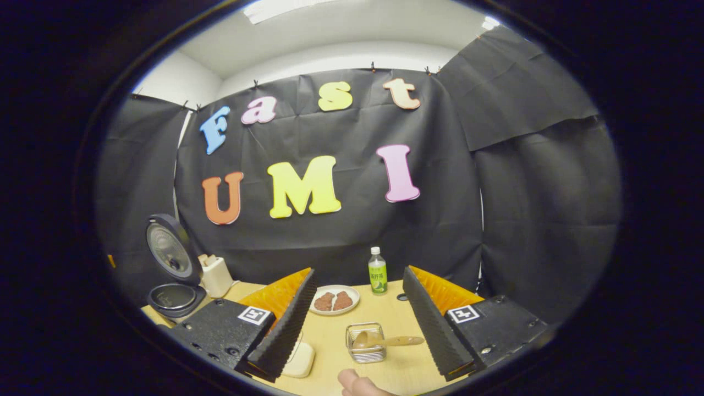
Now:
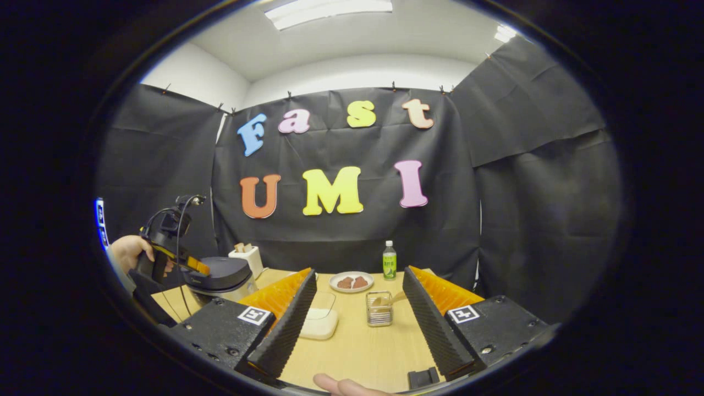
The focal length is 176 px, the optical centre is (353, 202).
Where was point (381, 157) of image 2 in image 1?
[361, 143]
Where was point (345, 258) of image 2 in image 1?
[324, 267]
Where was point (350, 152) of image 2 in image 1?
[323, 140]
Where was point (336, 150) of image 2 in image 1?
[306, 138]
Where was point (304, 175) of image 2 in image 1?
[270, 170]
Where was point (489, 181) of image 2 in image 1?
[491, 166]
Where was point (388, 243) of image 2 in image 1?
[374, 250]
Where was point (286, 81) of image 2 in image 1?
[257, 74]
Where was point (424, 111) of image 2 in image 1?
[409, 91]
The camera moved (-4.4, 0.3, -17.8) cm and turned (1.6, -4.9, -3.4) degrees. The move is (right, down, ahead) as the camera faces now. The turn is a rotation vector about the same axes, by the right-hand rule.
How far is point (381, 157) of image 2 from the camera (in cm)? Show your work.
Same point in image 1: (361, 143)
Lens distortion: too large to triangulate
Estimated depth ≈ 97.1 cm
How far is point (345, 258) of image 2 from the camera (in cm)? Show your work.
Same point in image 1: (324, 267)
Lens distortion: too large to triangulate
Estimated depth ≈ 92.7 cm
